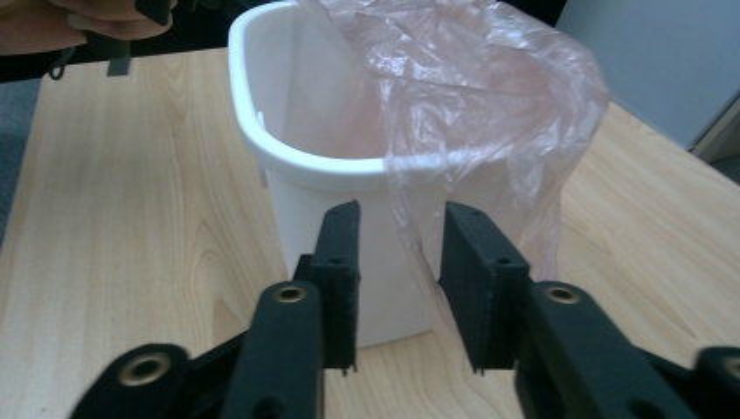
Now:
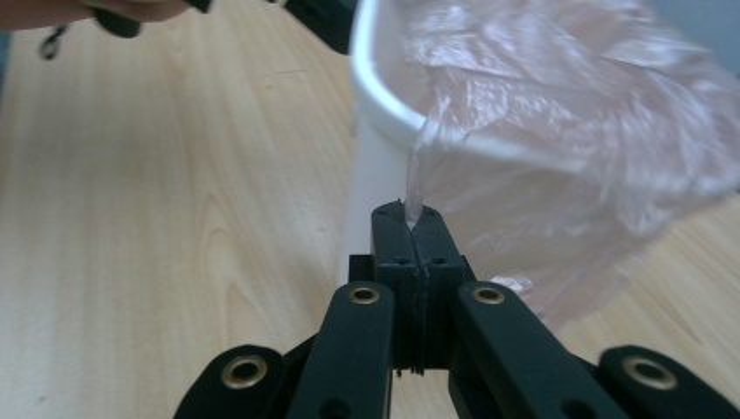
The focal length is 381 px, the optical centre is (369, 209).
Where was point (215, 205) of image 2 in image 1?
[207, 229]
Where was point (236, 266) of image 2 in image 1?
[224, 283]
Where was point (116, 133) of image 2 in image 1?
[121, 171]
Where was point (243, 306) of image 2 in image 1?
[229, 319]
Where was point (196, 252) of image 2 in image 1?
[187, 272]
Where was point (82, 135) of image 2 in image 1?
[92, 175]
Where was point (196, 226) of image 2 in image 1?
[189, 249]
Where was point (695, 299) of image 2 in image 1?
[690, 293]
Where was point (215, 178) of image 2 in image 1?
[208, 205]
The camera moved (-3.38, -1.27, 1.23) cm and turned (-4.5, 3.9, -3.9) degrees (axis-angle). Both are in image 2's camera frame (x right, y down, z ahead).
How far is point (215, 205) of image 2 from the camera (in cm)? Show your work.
Match in image 1: (207, 229)
Lens distortion: small
Without the rotation = (207, 229) rotated by (4.5, -3.9, 3.9) degrees = (175, 187)
Parallax in x = 175 - 215 = -40 px
Pixels from centre = 175 - 369 = -194 px
Depth = (focal length · move right - pixels from centre · move ahead) / parallax = (381 · (-3.38) - (-194) · 1.23) / (-40) = (-1287.78 - (-238.62)) / (-40) = -1049.16 / (-40) = 26.2 cm
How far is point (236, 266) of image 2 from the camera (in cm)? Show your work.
Match in image 1: (224, 283)
Lens distortion: small
Without the rotation = (224, 283) rotated by (4.5, -3.9, 3.9) degrees = (191, 243)
Parallax in x = 191 - 236 = -45 px
Pixels from centre = 191 - 369 = -178 px
Depth = (focal length · move right - pixels from centre · move ahead) / parallax = (381 · (-3.38) - (-178) · 1.23) / (-45) = (-1287.78 - (-218.94)) / (-45) = -1068.84 / (-45) = 23.8 cm
